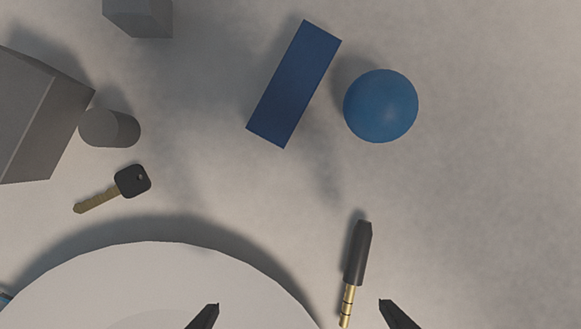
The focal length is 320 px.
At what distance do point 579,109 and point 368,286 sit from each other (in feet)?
0.603

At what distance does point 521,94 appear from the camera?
0.688 ft

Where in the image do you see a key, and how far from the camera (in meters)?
(122, 186), 0.201 meters

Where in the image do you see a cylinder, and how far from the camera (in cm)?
[108, 128], 17.6 cm

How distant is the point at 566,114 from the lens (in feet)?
0.692

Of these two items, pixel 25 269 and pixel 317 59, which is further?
pixel 25 269

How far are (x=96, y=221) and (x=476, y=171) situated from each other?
252 millimetres

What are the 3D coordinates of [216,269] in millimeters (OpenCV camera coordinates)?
(-45, 63, 190)

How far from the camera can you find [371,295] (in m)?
0.211

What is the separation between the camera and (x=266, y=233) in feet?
0.684

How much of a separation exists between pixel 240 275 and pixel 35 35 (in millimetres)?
198

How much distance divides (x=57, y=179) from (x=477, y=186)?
0.275 m

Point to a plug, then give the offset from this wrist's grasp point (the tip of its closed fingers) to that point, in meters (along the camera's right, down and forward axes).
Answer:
(355, 266), offset (0.036, -0.005, 0.045)

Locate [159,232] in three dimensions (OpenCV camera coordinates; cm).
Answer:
(-8.6, 4.5, 20.7)

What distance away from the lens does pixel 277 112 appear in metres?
0.184

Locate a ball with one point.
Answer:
[380,105]

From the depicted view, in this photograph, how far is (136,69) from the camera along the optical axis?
0.665ft

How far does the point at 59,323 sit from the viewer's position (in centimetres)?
19.5

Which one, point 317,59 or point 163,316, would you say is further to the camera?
point 163,316

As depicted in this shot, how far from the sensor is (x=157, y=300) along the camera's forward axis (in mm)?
201

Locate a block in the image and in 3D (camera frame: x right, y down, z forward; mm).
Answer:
(293, 84), at (2, -46, 184)
